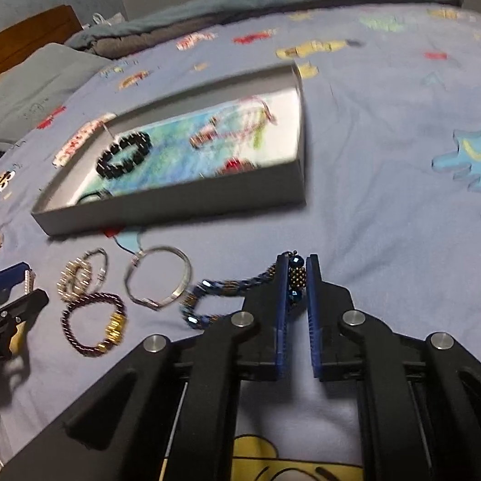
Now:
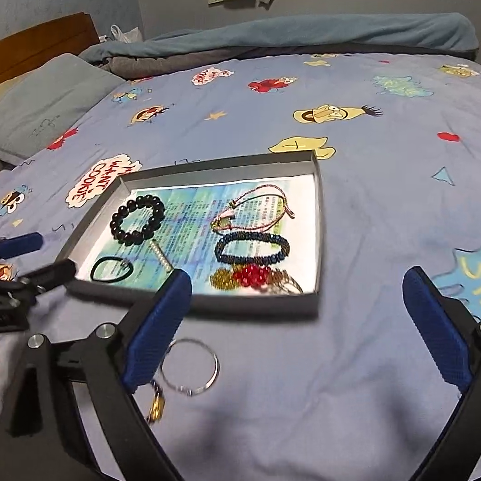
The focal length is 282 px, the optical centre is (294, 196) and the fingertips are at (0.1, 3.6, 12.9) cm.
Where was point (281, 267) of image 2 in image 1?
[262, 160]
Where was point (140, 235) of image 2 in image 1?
[120, 169]
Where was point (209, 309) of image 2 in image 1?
[186, 210]
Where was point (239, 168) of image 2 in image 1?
[220, 92]
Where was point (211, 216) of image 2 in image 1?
[191, 136]
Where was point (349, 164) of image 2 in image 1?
[333, 77]
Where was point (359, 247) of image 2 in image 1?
[347, 135]
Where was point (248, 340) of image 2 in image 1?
[227, 237]
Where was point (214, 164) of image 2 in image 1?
[195, 92]
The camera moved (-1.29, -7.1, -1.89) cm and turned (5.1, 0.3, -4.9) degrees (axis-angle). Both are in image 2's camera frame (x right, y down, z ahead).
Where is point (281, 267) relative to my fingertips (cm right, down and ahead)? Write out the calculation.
In image 1: (262, 160)
Lens distortion: small
With the camera's turn undone = (262, 160) rotated by (-5.1, -0.3, 4.9) degrees = (263, 183)
Shift in y = 183 - 267 = -84 px
Pixels from centre = 183 - 196 = -13 px
Depth = (focal length * move down - pixels from centre * move ahead) / shift = (282 * (-7.1) - (-13) * (-1.89)) / (-84) = (-2002.2 - 24.57) / (-84) = -2026.77 / (-84) = 24.1 cm
Right of the camera ~ -1.1 cm
Down from the camera ~ 6.2 cm
From the fingertips = (right, down, depth) - fingertips = (-1.1, 6.2, 24.1) - (0.1, 3.6, 12.9) = (-1.2, 2.6, 11.2) cm
Would closing now pinch that exact spot? no
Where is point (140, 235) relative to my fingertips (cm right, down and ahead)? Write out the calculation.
In image 1: (120, 169)
Lens distortion: too large to triangulate
Depth by eye ~ 28.5 cm
Right of the camera ~ -17.6 cm
Down from the camera ~ 4.5 cm
From the fingertips = (right, down, depth) - fingertips = (-17.6, 4.5, 28.5) - (0.1, 3.6, 12.9) = (-17.7, 0.9, 15.6) cm
Would closing now pinch that exact spot? no
